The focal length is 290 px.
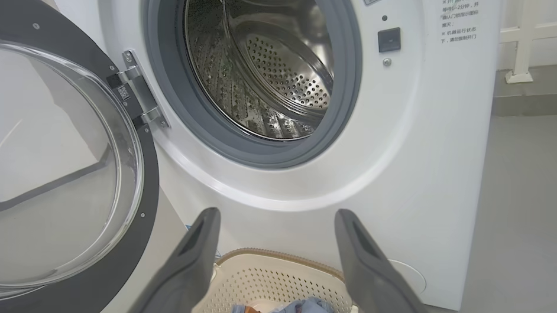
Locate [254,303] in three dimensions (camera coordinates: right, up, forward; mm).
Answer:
(-53, -321, 598)

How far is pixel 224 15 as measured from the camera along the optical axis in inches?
30.19

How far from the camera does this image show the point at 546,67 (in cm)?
109.3

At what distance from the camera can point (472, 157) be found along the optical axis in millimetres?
332

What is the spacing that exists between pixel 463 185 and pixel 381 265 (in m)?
0.34

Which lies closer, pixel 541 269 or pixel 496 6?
pixel 496 6

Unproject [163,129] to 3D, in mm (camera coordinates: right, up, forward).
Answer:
(-223, 52, 562)

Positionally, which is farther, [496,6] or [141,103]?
[141,103]

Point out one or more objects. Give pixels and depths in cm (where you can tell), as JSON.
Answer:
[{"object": "basket", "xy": [275, 264], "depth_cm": 54.4}, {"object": "open door", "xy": [9, 163]}]

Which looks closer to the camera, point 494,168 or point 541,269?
point 541,269

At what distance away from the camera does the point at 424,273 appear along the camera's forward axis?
17.79 inches

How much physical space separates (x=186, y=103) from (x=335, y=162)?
0.28 meters

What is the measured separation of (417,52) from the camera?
0.32 metres

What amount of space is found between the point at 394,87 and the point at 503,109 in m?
0.90

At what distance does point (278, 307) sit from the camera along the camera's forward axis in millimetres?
553

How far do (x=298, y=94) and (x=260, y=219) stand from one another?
15.44 inches

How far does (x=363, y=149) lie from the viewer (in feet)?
1.33

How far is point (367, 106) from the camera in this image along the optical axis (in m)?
0.38
